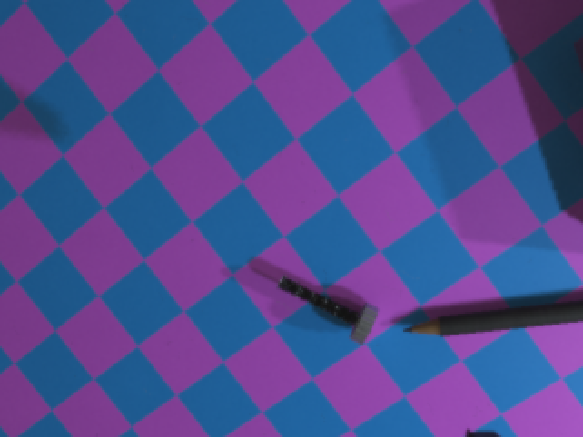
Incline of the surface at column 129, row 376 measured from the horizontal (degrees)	0
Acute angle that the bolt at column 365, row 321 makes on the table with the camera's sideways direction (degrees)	25
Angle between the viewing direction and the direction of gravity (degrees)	13
